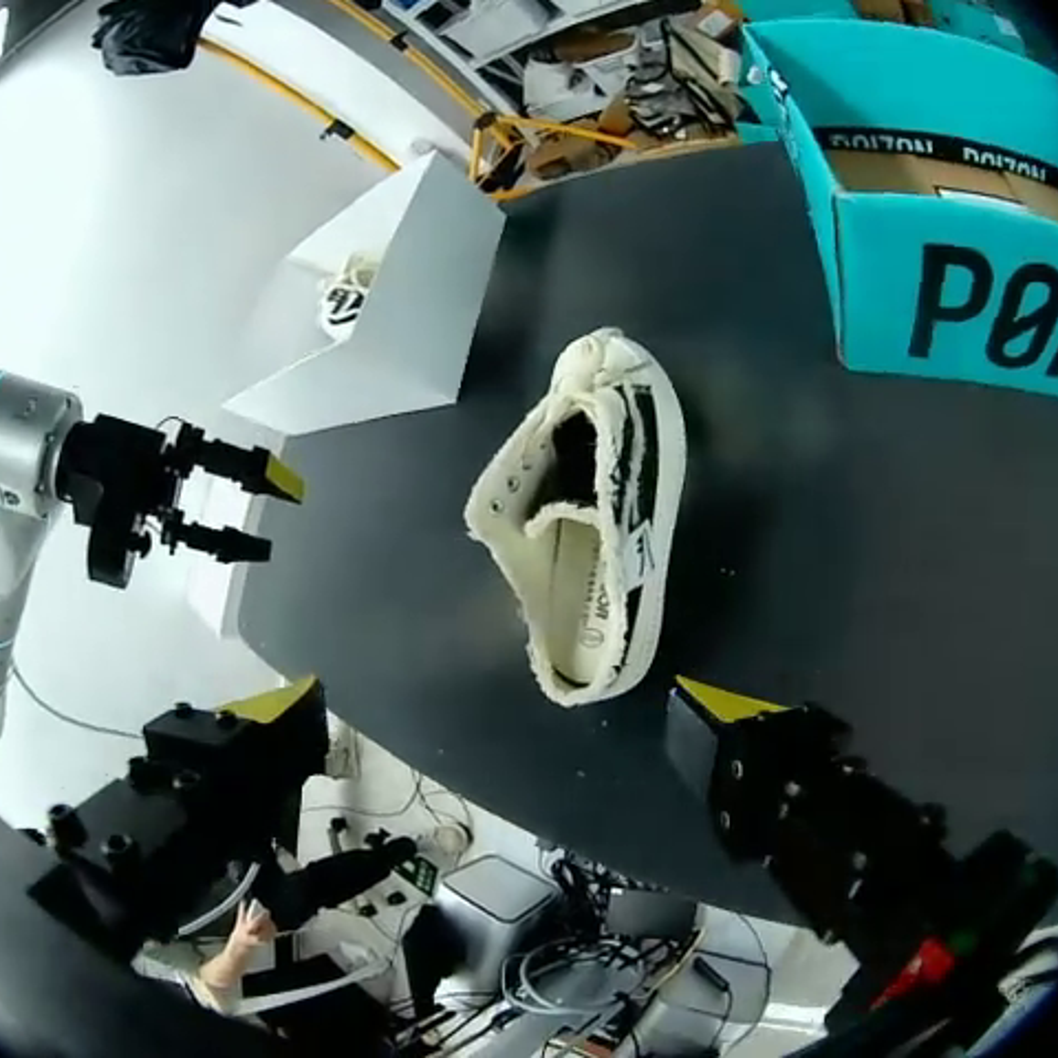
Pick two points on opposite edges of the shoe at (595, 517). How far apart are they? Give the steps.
True size ≈ 13.2 cm
Edge pixels: (470, 498), (673, 530)
Apparent size = sqrt((673 - 470)^2 + (530 - 498)^2) = 206 px
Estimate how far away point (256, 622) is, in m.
0.630
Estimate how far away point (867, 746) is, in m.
0.186
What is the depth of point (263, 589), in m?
0.637
